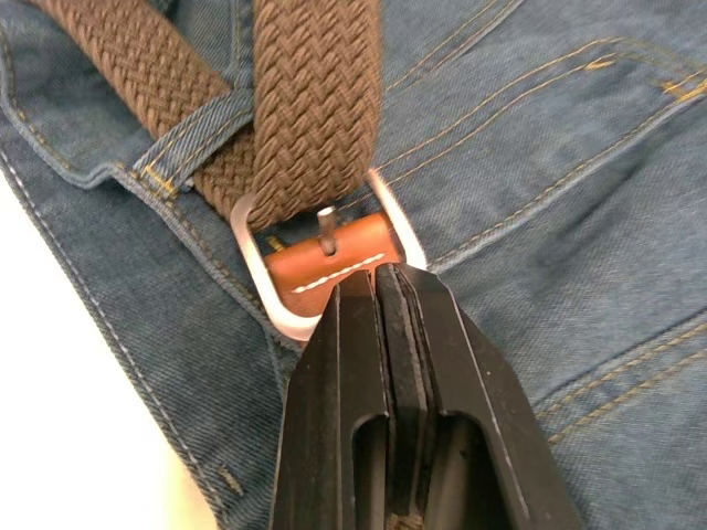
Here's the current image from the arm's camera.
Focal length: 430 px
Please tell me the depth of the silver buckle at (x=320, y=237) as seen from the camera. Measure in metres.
0.101 m from the camera.

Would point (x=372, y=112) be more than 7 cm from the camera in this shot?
Yes

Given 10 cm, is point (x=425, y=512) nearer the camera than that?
Yes

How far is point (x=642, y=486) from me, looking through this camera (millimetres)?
About 87 mm from the camera.

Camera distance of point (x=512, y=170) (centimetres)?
12.2 cm from the camera.

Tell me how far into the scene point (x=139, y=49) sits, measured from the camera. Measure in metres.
It's roughly 0.121 m from the lens.

